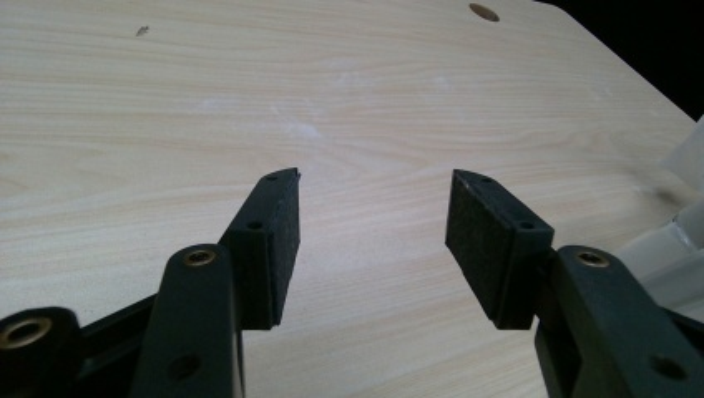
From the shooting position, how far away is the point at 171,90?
24.2cm

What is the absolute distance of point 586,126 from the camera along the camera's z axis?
397mm

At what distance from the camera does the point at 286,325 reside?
172mm

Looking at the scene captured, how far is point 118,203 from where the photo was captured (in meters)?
0.18

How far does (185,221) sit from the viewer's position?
0.619ft

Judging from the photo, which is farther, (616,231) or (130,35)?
(616,231)

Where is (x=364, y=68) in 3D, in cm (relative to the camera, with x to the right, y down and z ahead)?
(1.1, -12.0, 33.0)

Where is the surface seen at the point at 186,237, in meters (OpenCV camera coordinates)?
(-0.084, 0.020, 0.183)

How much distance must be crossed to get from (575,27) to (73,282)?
765 millimetres

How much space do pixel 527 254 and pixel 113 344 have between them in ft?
0.28

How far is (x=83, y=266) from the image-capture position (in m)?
0.16

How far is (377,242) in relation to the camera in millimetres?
218

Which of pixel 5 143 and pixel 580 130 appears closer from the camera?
pixel 5 143

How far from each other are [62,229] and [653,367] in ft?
0.70

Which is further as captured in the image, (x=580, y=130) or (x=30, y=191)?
(x=580, y=130)

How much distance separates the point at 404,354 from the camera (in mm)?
182

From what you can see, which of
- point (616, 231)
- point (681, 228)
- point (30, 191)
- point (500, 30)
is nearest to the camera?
point (30, 191)

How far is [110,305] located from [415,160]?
0.686 feet

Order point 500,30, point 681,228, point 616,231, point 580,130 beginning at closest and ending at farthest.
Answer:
point 681,228, point 616,231, point 580,130, point 500,30

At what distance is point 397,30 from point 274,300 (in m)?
0.39

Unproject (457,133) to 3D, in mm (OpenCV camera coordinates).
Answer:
(92, -57, 313)

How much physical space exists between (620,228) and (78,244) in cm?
38.0

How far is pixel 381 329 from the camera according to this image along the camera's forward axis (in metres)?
0.18
